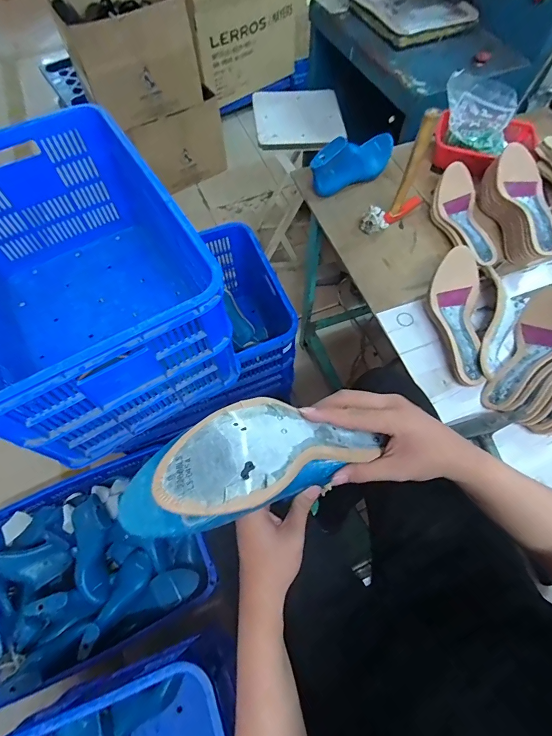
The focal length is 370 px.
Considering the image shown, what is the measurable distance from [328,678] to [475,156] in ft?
3.279

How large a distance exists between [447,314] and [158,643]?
1361 mm

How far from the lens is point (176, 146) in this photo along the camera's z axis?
184.9cm

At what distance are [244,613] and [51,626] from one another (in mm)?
930

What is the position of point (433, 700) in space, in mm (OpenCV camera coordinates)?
(156, 330, 364)

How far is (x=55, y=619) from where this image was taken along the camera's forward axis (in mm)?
979

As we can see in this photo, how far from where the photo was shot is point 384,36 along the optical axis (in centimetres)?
107.6

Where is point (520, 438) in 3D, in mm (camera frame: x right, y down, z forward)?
(404, 117, 607)

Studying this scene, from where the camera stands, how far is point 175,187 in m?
2.002

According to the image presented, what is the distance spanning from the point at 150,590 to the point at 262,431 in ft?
2.947

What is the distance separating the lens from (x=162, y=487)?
0.280m

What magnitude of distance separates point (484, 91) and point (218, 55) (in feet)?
6.021

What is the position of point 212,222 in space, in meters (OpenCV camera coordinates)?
(-0.340, -0.785, 1.978)

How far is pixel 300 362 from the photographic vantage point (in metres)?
1.542

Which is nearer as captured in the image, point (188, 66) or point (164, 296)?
point (164, 296)

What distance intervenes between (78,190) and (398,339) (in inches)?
33.65

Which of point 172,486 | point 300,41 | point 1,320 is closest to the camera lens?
point 172,486

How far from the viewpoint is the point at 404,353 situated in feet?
2.202

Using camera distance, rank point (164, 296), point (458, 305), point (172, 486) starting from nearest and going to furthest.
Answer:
point (172, 486), point (458, 305), point (164, 296)

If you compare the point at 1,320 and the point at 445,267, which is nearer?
the point at 445,267

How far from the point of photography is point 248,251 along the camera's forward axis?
42.57 inches

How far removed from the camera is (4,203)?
0.844 m

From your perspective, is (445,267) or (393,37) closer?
(445,267)
